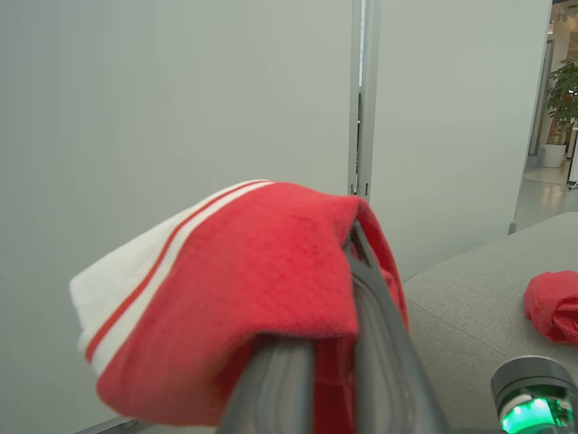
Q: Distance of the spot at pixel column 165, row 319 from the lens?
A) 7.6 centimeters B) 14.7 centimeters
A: A
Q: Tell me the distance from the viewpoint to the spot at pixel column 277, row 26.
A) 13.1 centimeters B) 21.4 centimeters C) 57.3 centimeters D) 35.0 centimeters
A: C
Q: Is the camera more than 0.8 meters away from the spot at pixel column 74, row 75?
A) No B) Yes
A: A
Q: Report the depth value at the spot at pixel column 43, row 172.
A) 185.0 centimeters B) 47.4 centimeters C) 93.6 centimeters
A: B
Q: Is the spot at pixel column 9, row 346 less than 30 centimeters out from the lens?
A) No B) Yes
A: A
